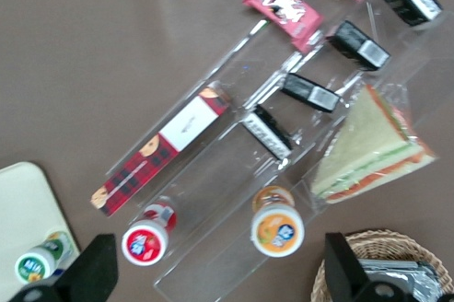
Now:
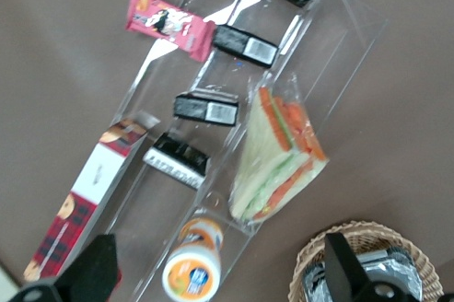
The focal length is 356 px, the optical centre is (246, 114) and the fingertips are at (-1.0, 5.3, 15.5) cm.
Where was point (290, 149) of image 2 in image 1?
[407, 139]
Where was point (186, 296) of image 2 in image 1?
[268, 247]
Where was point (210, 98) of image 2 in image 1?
[316, 83]
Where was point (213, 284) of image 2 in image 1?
[295, 242]
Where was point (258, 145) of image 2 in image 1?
[367, 131]
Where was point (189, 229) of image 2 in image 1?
[269, 192]
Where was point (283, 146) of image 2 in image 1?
[400, 136]
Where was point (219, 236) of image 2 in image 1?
[294, 205]
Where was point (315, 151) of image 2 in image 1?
[424, 148]
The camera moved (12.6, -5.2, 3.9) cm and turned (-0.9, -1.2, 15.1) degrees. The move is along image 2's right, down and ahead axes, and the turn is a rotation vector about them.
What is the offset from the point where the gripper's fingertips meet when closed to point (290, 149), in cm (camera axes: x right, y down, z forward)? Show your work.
Match in image 1: (407, 139)
Lens distortion: small
Corrected for the turn = (407, 139) rotated by (0.9, 1.2, -15.1) degrees = (416, 89)
Shift in x = 416 - 290 = 126 px
Pixels from centre = 416 - 246 = 170 px
Depth = (focal length * move right - pixels from centre * move ahead) / shift = (356 * 12.6 - 170 * 3.9) / 126 = (4485.6 - 663) / 126 = 3822.6 / 126 = 30.3 cm
Right of the camera = (x - centre x) * depth / focal length = (290 - 246) * 30.3 / 356 = 3.7 cm
Down from the camera = (y - centre y) * depth / focal length = (149 - 114) * 30.3 / 356 = 3.0 cm
Offset = (right, down, depth) - fingertips = (3.7, 3.0, 30.3) - (-1.0, 5.3, 15.5) = (4.7, -2.3, 14.8) cm
Would closing now pinch that exact spot? no
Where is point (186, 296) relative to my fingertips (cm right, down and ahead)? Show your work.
Match in image 1: (268, 247)
Lens distortion: small
Corrected for the turn = (268, 247) rotated by (0.9, 1.2, -15.1) degrees = (308, 230)
Shift in x = 308 - 186 = 122 px
Pixels from centre = 308 - 246 = 62 px
Depth = (focal length * move right - pixels from centre * move ahead) / shift = (356 * 12.6 - 62 * 3.9) / 122 = (4485.6 - 241.8) / 122 = 4243.8 / 122 = 34.8 cm
Right of the camera ~ -5.9 cm
Down from the camera ~ 18.0 cm
Offset = (right, down, depth) - fingertips = (-5.9, 18.0, 34.8) - (-1.0, 5.3, 15.5) = (-4.9, 12.7, 19.3) cm
Would closing now pinch that exact spot? no
